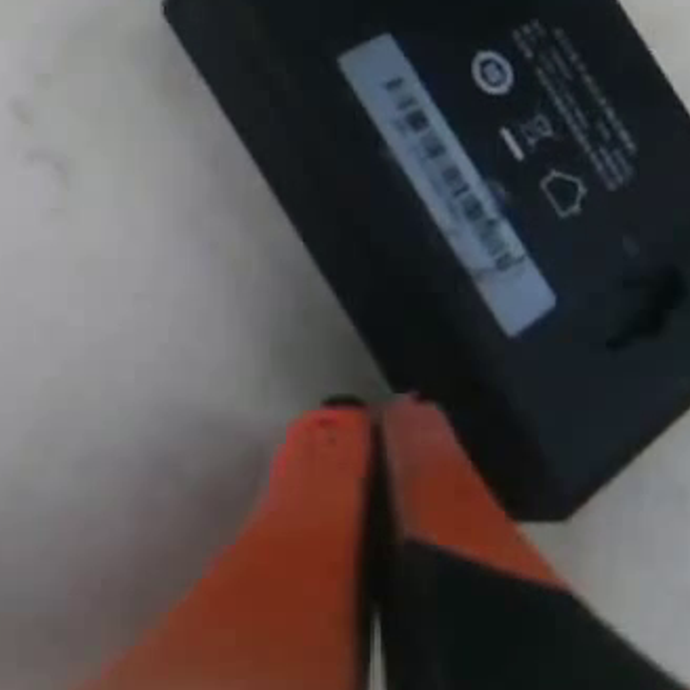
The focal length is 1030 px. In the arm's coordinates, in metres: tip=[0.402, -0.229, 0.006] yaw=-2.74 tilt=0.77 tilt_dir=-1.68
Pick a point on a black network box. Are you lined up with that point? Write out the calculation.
Black network box: at (486, 158)
Where the gripper would land if lowered vertically: (314, 475)
Offset right in the picture ≈ 0.012 m
Offset up in the picture ≈ 0.037 m
Picture right, in the arm's axes = (cos(yaw), sin(yaw)) = (cos(-2.74), sin(-2.74)) = (-0.920, -0.391)
Picture up, in the arm's axes = (-sin(yaw), cos(yaw)) = (0.391, -0.920)
Move = offset right × picture right + offset up × picture up = 0.012 × (-0.920, -0.391) + 0.037 × (0.391, -0.920) = (0.003, -0.039) m
New position = tip + move = (0.402, -0.229) + (0.003, -0.039) = (0.405, -0.268) m
Length of the move = √(0.003² + (-0.039)²) = 0.039 m
Lined up (within 0.02 m)? 0.039 ≥ 0.02, so no
